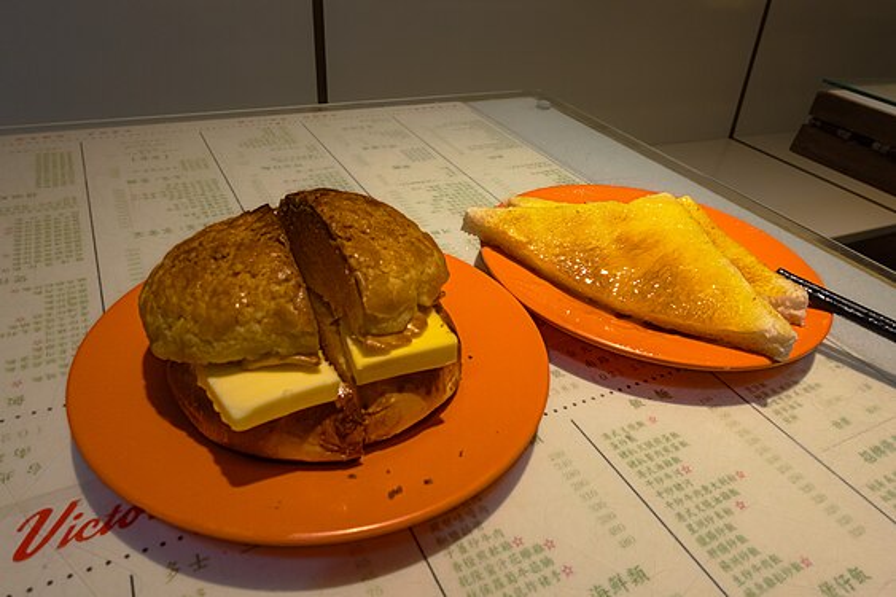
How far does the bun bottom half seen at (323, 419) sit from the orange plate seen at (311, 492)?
around 0.026 meters
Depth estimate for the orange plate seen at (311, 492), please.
around 0.309 meters
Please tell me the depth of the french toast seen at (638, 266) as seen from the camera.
around 0.449 meters
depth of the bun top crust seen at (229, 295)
around 0.323 meters
